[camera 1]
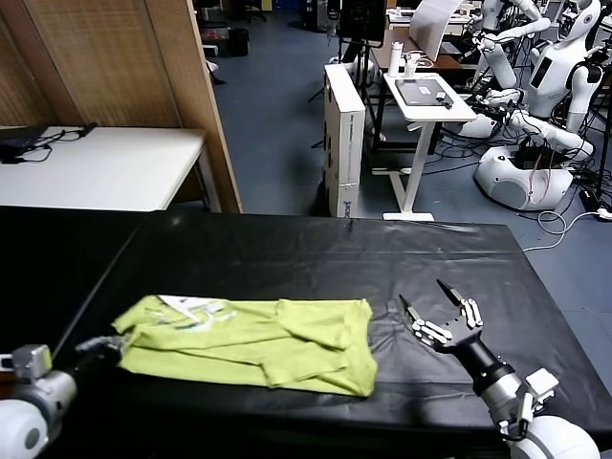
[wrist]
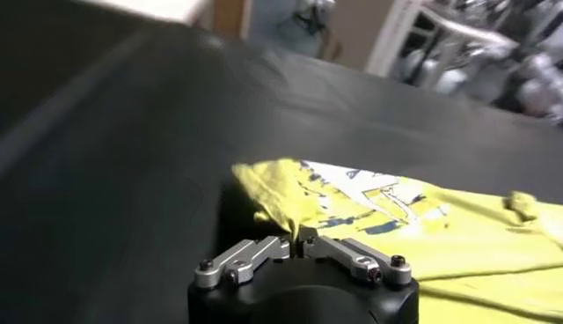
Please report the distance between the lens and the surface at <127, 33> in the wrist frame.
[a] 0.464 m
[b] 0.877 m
a
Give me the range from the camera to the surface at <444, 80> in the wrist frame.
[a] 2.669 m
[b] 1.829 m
a
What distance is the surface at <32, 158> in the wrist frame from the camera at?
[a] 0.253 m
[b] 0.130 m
a
